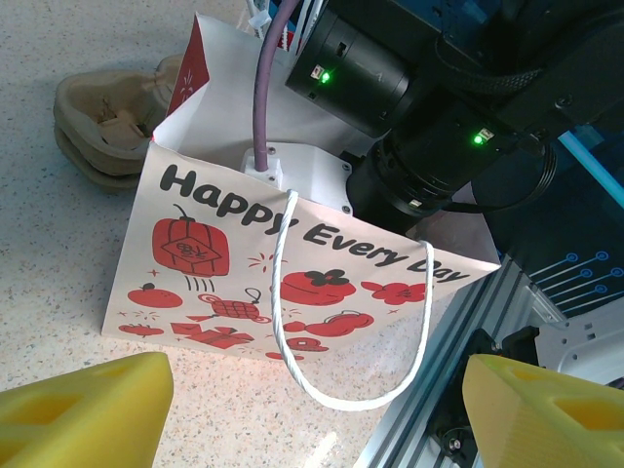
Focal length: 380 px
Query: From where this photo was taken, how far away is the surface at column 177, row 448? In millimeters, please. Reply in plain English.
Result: I'd say 332 mm.
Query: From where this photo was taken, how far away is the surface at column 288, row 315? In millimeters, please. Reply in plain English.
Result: I'd say 294 mm.
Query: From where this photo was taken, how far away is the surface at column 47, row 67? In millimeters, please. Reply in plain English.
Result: I'd say 450 mm.
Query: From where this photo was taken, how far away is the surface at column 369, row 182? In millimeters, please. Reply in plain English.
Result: I'd say 245 mm.
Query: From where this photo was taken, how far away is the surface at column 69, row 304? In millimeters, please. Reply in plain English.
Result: I'd say 345 mm.
